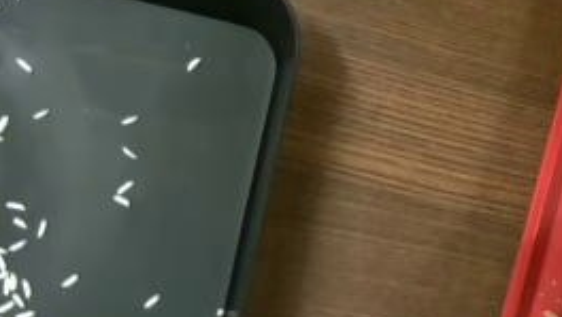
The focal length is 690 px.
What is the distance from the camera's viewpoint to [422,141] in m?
0.27

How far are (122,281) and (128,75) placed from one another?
0.08 m

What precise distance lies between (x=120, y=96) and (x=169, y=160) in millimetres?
29

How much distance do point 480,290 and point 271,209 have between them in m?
0.09

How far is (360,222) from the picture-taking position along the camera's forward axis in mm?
272

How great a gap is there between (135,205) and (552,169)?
0.16 meters

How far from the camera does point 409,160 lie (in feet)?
0.89

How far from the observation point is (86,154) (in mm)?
276

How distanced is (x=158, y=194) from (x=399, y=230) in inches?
3.61

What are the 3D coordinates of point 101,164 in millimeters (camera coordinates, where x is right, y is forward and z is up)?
(-64, 275, -3)

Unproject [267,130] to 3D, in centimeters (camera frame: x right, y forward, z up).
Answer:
(-0.4, 26.7, 1.0)

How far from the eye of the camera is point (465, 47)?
0.27 m

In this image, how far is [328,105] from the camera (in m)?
0.28

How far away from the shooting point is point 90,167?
0.904 feet

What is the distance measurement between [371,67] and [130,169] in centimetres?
9.8

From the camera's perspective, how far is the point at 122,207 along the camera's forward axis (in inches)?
10.79

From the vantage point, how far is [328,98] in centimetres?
27.6

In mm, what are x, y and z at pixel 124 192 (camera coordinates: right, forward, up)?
(-56, 274, -13)
